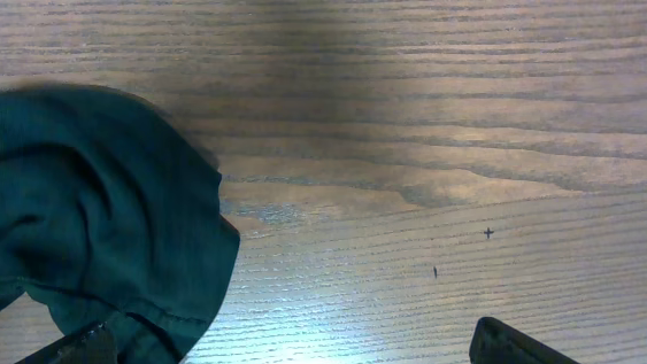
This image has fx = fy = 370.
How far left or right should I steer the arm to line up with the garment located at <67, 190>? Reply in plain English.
I need to move sideways to line up with the garment located at <67, 190>, and the move is 9.9 centimetres to the left.
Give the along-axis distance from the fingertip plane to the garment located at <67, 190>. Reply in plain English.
Counting only the direction the gripper points, the garment located at <67, 190> is ahead of the jaw tips by 8.5 centimetres.
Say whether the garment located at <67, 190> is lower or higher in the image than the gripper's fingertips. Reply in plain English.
In the image, the garment located at <67, 190> appears higher than the gripper's fingertips.
